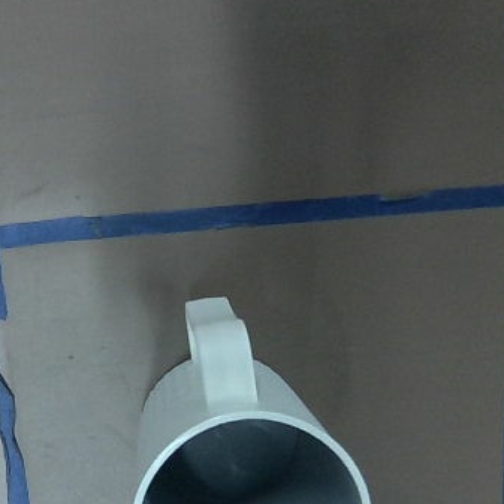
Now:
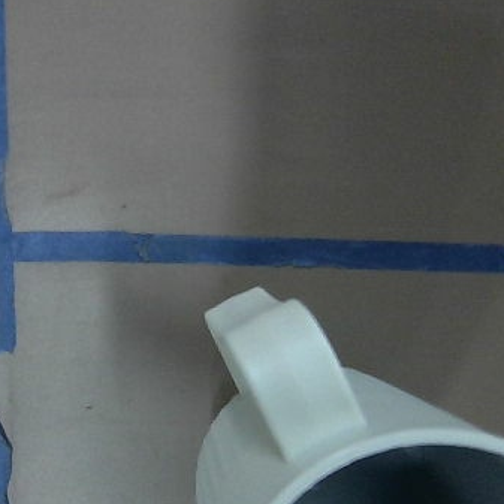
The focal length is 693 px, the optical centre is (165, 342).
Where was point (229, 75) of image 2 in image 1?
[145, 88]
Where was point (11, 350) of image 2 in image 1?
[4, 318]
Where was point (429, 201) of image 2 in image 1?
[312, 166]
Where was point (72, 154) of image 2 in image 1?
[33, 161]
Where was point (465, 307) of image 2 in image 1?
[353, 246]
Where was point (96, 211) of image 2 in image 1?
[57, 203]
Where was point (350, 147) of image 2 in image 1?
[245, 132]
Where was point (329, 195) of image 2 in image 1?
[234, 170]
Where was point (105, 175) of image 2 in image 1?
[60, 174]
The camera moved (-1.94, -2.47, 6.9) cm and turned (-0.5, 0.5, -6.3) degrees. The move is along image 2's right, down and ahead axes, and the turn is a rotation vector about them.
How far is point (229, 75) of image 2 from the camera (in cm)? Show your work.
Same point in image 1: (145, 88)
Lens distortion: small
Corrected for the turn = (145, 88) rotated by (0.5, -0.5, 6.3) degrees = (167, 80)
Shift in x = 167 - 229 = -62 px
Pixels from centre = 167 - 165 = 2 px
Depth = (focal length * move right - pixels from centre * move ahead) / shift = (693 * (-1.94) - 2 * 6.9) / (-62) = (-1344.42 - 13.8) / (-62) = -1358.22 / (-62) = 21.9 cm
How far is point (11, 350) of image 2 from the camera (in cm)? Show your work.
Same point in image 1: (4, 318)
Lens distortion: small
Corrected for the turn = (4, 318) rotated by (0.5, -0.5, 6.3) degrees = (2, 294)
Shift in y = 294 - 350 = -56 px
Pixels from centre = 294 - 342 = -48 px
Depth = (focal length * move down - pixels from centre * move ahead) / shift = (693 * (-2.47) - (-48) * 6.9) / (-56) = (-1711.71 - (-331.2)) / (-56) = -1380.51 / (-56) = 24.7 cm
